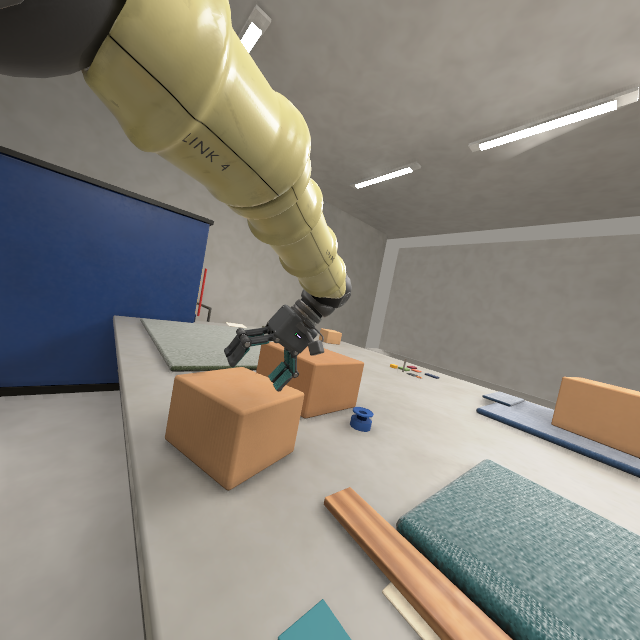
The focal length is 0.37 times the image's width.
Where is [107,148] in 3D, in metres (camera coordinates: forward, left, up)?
(4.351, 3.573, 2.883)

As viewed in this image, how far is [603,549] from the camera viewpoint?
60.3 centimetres

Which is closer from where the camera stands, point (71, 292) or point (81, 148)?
point (71, 292)

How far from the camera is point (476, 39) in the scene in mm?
2616

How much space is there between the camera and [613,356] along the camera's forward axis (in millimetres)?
5897

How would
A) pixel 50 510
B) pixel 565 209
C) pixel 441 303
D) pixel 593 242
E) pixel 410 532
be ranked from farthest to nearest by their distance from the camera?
pixel 441 303, pixel 593 242, pixel 565 209, pixel 50 510, pixel 410 532

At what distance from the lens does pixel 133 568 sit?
111.2 cm

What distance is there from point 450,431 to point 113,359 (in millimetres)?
3073

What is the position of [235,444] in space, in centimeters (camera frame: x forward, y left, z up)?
(60.9, 19.9, -29.3)

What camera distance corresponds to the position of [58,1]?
8.2cm

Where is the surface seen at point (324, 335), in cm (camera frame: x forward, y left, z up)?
(359.0, -6.2, -21.5)

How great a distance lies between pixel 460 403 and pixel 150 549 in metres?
1.85

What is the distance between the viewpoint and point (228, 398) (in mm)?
664

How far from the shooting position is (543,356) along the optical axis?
6.82m

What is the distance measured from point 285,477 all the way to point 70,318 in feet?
9.23

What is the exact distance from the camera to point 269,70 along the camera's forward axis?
343.4 centimetres

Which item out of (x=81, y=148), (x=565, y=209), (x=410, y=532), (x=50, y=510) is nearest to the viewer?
(x=410, y=532)

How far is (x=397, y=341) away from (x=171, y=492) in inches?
400.32

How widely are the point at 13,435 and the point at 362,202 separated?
23.801 feet

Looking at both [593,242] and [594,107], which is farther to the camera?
[593,242]

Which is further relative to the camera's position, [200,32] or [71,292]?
[71,292]

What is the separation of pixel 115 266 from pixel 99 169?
3173 mm

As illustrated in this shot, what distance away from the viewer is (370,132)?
13.882 ft
